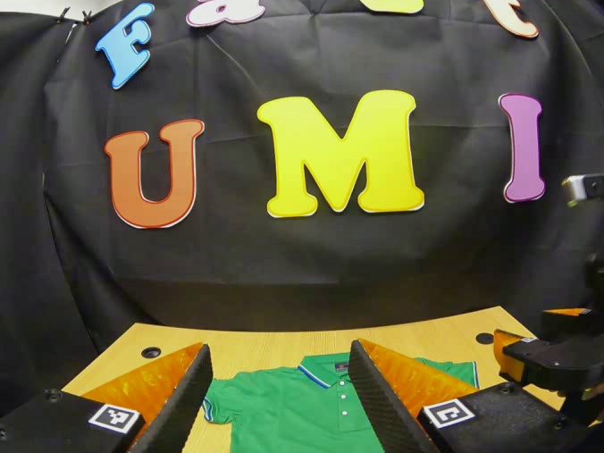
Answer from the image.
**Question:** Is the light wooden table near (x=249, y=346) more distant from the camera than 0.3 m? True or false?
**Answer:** true

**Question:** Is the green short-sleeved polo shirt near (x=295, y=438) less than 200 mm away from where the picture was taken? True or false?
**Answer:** false

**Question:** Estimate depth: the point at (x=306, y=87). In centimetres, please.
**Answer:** 55.6 cm

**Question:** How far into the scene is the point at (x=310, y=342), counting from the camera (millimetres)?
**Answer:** 610 mm

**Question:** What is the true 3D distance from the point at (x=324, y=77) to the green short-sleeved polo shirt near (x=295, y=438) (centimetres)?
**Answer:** 77.2 cm

